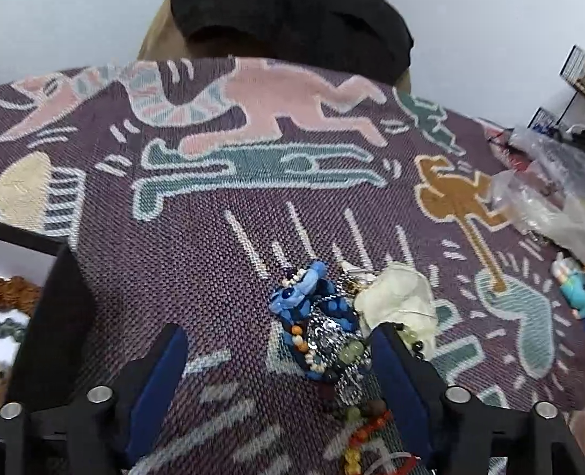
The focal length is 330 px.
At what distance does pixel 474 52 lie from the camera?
86.1cm

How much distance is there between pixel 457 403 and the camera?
68 millimetres

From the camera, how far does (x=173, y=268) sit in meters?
0.195

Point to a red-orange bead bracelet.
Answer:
[374, 453]

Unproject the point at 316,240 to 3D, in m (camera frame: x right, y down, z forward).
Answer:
(0.017, 0.002, 0.239)

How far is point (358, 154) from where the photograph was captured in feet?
1.089

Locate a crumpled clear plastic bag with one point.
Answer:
(564, 196)

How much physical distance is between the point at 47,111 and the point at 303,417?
14.24 inches

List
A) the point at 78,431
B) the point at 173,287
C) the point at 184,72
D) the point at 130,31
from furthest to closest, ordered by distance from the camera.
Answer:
1. the point at 130,31
2. the point at 184,72
3. the point at 173,287
4. the point at 78,431

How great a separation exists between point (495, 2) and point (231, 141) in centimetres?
106.6

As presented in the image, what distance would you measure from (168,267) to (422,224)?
218mm

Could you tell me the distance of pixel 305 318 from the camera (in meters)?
0.171

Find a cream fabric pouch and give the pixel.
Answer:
(401, 300)

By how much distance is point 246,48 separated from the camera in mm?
495

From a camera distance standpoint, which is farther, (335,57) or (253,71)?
(335,57)

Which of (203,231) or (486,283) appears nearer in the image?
(203,231)

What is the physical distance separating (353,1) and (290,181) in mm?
475

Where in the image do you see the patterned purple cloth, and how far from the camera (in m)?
(221,255), 0.210 m

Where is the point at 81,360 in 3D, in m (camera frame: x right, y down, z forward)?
(-0.111, 0.066, 0.141)

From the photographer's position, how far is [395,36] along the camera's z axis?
0.531 m

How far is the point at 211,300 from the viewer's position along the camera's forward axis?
7.38 inches
